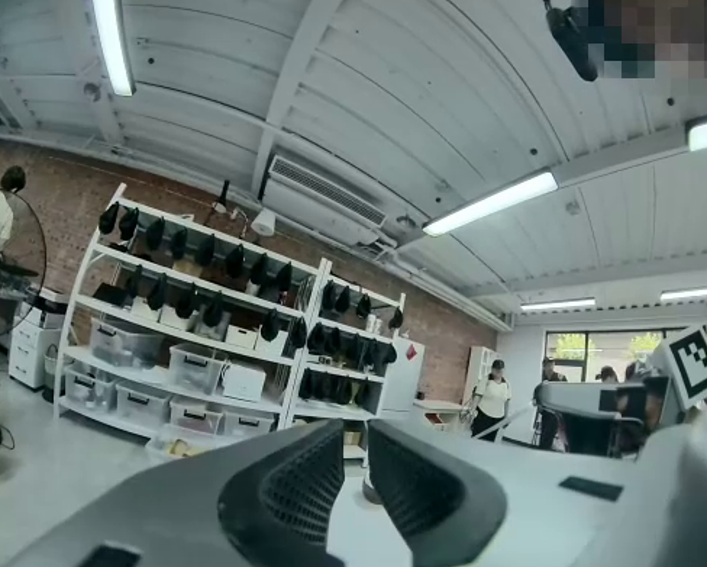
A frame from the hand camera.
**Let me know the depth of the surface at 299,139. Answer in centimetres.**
About 191.3 cm.

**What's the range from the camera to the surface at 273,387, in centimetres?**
The camera is 243.4 cm from the surface at 273,387.

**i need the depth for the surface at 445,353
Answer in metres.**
About 4.311 m.

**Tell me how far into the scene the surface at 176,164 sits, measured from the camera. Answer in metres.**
2.386 m from the camera.

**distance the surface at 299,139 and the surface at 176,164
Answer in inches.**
My estimate is 76.5 in.

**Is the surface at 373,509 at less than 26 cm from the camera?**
no

